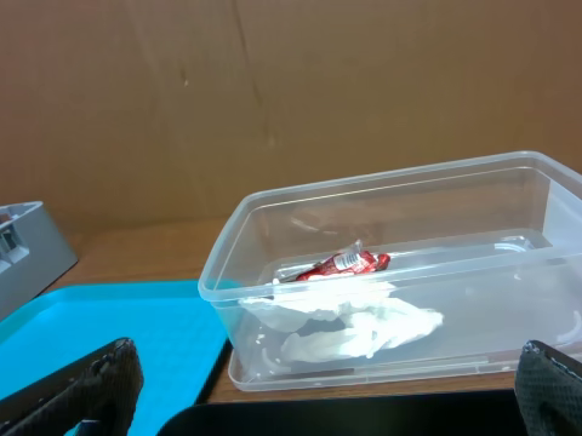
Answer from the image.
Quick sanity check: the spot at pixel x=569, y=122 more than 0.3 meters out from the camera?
Yes
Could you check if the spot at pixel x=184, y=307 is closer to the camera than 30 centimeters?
No
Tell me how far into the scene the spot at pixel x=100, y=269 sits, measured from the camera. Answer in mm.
606 millimeters
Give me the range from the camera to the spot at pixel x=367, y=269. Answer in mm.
393 millimeters
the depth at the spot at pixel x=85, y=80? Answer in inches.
24.2 inches
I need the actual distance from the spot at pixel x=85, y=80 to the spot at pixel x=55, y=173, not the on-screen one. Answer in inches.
7.3 inches
